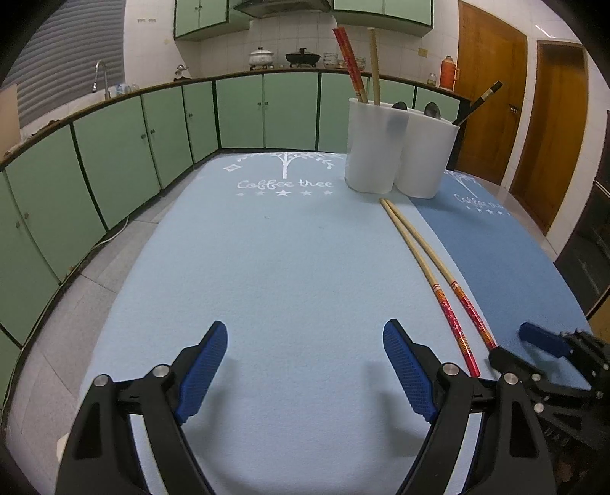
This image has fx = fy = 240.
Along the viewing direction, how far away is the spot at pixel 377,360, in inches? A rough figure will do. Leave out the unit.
5
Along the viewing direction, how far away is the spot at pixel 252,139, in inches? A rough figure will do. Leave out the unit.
74
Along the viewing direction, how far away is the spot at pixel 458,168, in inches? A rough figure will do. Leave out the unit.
80
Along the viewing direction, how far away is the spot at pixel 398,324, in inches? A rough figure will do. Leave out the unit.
4
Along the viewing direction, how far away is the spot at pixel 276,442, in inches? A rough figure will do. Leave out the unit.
4
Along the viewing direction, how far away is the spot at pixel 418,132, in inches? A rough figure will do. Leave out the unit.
9
